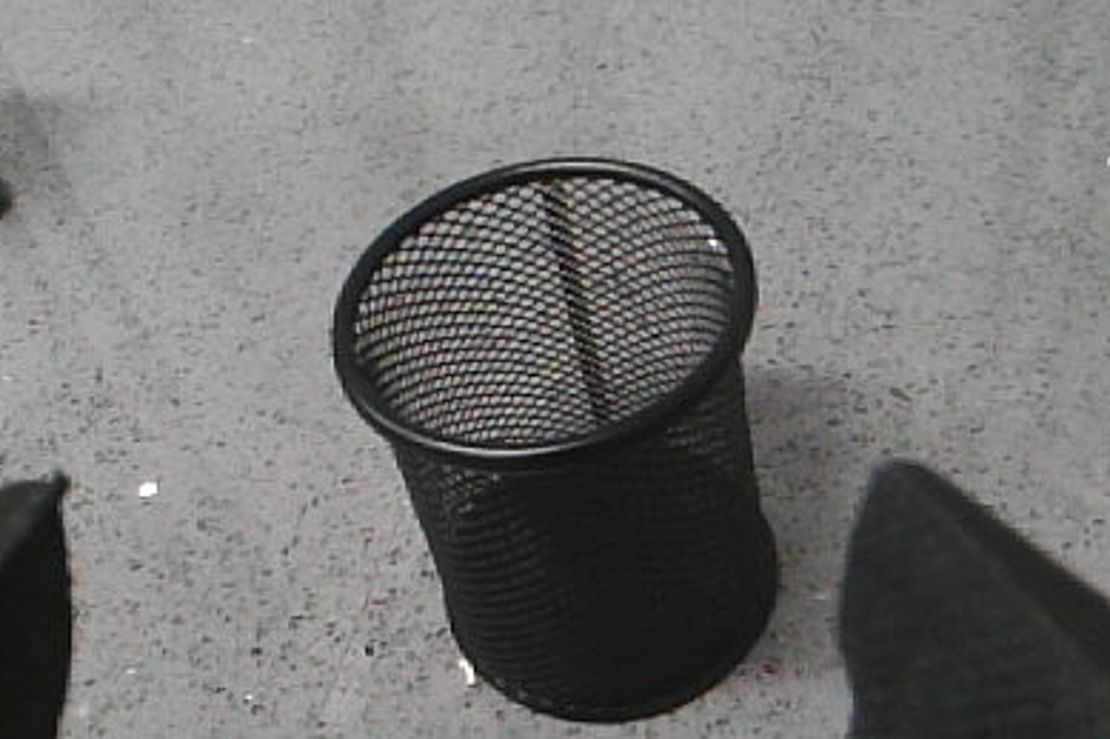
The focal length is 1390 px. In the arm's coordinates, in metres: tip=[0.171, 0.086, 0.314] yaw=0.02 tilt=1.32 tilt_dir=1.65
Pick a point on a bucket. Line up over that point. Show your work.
Bucket: pixel (589, 452)
Where the gripper would land: below the picture
Error right in the picture ~ -0.002 m
Error up in the picture ~ 0.108 m
Picture right, in the arm's axes = (cos(yaw), sin(yaw)) = (cos(0.02), sin(0.02)) = (1.000, 0.020)
Picture up, in the arm's axes = (-sin(yaw), cos(yaw)) = (-0.020, 1.000)
Move = error right * picture right + error up * picture up = -0.002 * (1.000, 0.020) + 0.108 * (-0.020, 1.000) = (-0.004, 0.108) m
Target = tip + move = (0.171, 0.086) + (-0.004, 0.108) = (0.167, 0.194) m
Length of the move = sqrt((-0.004)**2 + 0.108**2) = 0.108 m
Already lined up (within 0.02 m)? 0.108 >= 0.02, so no
